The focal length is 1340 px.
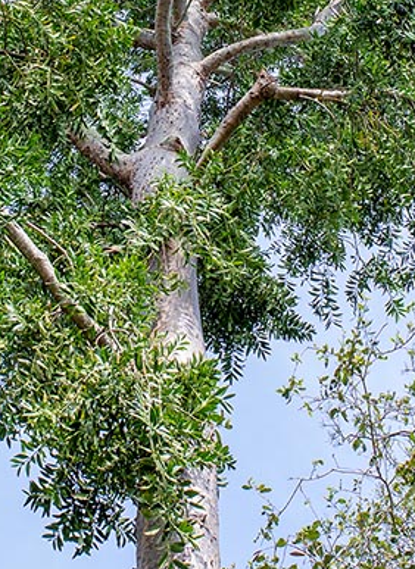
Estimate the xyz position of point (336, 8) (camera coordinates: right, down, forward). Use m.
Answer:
(1.13, -2.43, 11.77)

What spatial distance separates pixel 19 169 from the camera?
8582 mm

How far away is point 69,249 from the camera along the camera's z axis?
8.78 meters

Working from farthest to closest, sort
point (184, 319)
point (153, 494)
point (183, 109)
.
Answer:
1. point (183, 109)
2. point (184, 319)
3. point (153, 494)

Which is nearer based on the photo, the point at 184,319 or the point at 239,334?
the point at 184,319

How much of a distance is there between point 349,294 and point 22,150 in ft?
14.3

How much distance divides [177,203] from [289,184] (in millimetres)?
2622

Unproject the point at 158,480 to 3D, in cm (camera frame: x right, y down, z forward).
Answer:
(-28, 109, 762)

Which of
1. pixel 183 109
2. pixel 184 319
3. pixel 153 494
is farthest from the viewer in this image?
pixel 183 109

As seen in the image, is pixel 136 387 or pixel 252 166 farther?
pixel 252 166

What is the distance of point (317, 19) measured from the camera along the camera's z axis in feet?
38.7

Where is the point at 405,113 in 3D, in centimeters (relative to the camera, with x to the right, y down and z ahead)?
(152, -131, 1040)

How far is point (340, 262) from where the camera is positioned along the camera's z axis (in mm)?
12294

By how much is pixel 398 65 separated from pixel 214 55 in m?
2.16

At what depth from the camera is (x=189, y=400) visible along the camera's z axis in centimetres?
797

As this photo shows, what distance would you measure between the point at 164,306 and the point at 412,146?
2.81m

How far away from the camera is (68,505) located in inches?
308

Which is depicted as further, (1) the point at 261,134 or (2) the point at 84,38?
(1) the point at 261,134

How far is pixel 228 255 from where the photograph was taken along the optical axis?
10681mm

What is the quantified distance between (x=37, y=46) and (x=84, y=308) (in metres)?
2.09

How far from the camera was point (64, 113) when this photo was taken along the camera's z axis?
9.39 m

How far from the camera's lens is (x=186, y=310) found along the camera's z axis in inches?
361

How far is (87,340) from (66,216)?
1.54 meters
